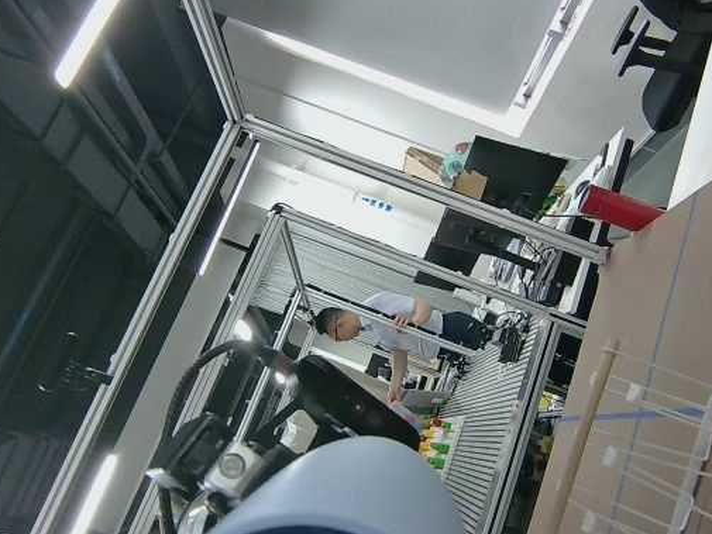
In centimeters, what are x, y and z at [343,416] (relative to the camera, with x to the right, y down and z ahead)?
(-0.7, 8.8, 38.4)

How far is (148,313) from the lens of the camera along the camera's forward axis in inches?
56.61

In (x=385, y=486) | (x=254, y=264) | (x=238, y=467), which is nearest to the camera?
(x=385, y=486)

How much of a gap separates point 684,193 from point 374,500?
1.450 metres

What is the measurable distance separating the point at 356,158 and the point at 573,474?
963mm

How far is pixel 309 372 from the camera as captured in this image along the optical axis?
387 millimetres

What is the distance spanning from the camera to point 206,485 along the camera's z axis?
335 millimetres

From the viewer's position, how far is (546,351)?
194.6 cm

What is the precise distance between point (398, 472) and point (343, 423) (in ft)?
0.610

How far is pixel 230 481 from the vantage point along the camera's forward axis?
334 mm

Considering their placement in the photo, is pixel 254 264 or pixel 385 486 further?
pixel 254 264

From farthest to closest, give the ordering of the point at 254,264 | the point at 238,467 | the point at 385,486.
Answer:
1. the point at 254,264
2. the point at 238,467
3. the point at 385,486

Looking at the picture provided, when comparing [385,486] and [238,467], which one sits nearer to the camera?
[385,486]

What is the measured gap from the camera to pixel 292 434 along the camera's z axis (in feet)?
1.273

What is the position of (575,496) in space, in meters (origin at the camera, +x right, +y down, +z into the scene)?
(0.391, 0.409, 1.141)

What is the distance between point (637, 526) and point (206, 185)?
3.631 ft

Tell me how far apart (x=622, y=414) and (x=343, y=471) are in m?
1.006

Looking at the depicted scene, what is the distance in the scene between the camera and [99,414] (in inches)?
55.13

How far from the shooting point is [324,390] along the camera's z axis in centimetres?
38.7

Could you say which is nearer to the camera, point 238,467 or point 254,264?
point 238,467

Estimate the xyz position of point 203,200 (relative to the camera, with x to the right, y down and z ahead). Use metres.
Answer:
(-0.347, -0.152, 1.504)

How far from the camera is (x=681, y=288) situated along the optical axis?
1018 millimetres

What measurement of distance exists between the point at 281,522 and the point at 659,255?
1154mm
